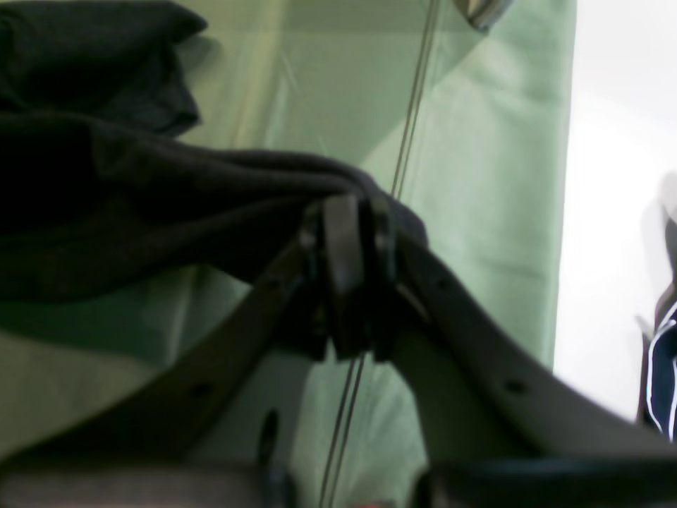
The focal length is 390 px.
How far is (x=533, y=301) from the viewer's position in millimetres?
324

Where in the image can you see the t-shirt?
[50,190]

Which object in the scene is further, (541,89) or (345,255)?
(541,89)

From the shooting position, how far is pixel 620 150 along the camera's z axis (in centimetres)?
39.6

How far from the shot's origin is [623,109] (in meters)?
0.409

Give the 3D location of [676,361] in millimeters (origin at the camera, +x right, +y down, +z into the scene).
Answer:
(320, 102, 345)

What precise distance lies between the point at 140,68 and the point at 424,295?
286 mm

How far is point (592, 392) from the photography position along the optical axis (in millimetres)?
336

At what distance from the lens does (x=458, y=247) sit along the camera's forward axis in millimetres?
322

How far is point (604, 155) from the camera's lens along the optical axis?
0.388 m

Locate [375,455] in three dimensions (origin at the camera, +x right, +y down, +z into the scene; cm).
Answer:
(2.7, 14.6, 27.8)

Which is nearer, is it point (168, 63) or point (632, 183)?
point (168, 63)

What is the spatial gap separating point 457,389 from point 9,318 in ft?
0.896

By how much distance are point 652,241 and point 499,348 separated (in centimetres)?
44.5

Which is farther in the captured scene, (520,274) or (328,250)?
(520,274)

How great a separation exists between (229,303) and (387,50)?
0.252 m

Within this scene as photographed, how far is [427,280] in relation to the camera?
0.272ft

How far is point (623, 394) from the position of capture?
1.133 feet
